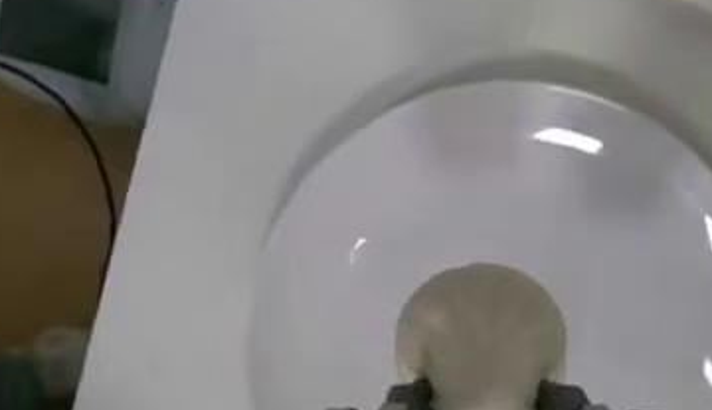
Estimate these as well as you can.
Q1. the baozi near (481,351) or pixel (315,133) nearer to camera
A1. The baozi near (481,351).

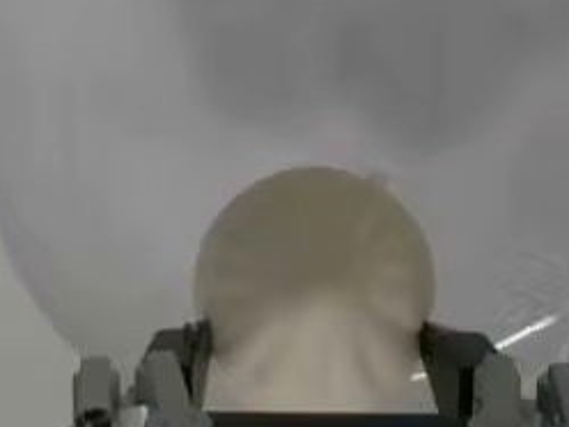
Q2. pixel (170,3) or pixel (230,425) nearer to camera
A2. Pixel (230,425).

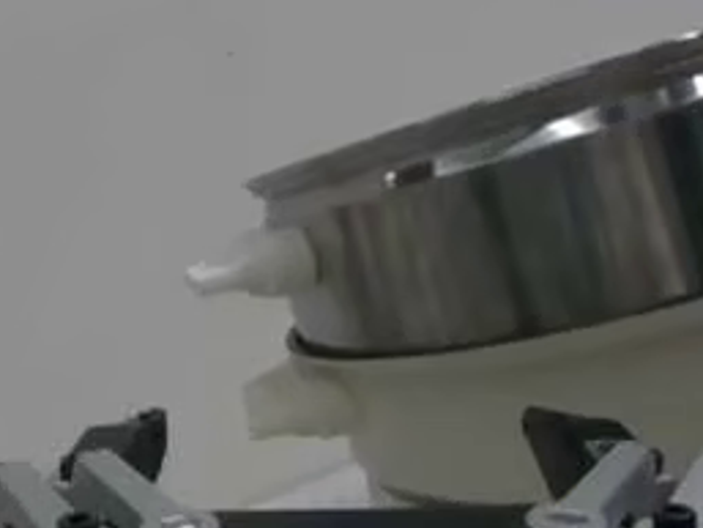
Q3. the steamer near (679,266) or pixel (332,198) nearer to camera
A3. The steamer near (679,266).

